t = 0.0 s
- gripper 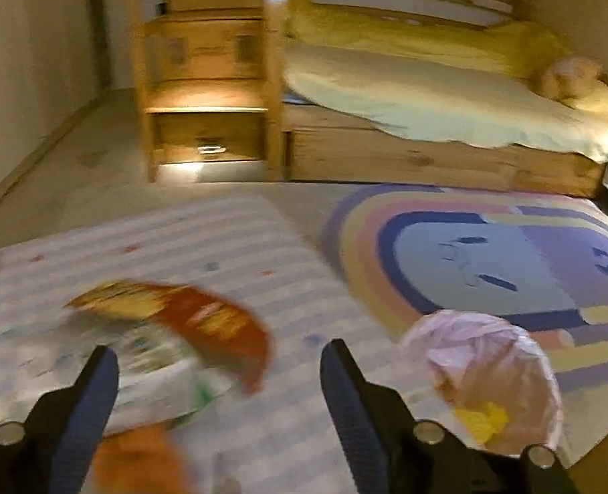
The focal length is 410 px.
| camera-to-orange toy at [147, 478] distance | 7.9 inches |
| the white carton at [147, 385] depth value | 8.4 inches |
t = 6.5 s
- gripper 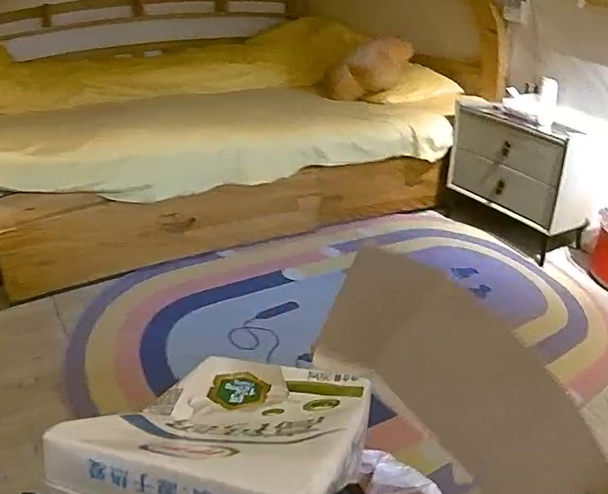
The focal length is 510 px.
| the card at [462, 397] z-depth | 8.6 inches |
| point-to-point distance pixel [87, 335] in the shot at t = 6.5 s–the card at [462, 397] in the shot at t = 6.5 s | 38.1 inches |
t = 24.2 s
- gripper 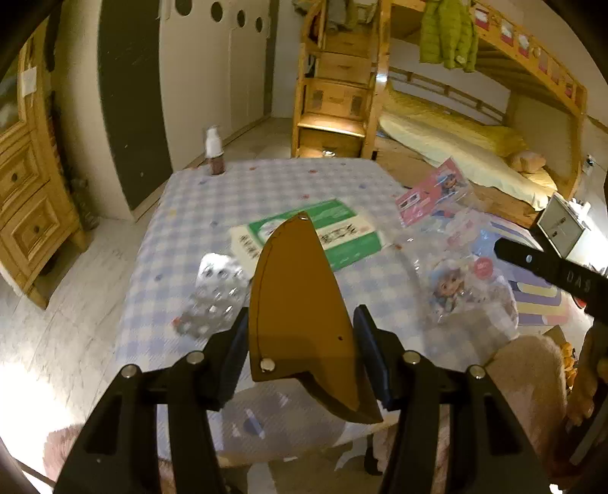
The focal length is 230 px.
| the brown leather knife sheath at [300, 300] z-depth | 4.6 inches |
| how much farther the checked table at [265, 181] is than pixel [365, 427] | 9.4 inches |
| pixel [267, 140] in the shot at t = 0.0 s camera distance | 54.4 inches |
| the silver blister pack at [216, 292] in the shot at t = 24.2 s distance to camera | 8.6 inches |
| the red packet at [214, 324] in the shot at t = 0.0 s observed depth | 11.3 inches |
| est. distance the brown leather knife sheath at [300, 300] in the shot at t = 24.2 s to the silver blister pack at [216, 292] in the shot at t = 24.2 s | 5.2 inches |
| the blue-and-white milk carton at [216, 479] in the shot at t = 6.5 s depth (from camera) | 3.4 inches |
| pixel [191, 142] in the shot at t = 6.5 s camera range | 49.0 inches |
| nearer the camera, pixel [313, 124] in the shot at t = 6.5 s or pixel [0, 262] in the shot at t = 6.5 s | pixel [0, 262] in the shot at t = 6.5 s |
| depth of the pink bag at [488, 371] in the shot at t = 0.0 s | 23.6 inches |
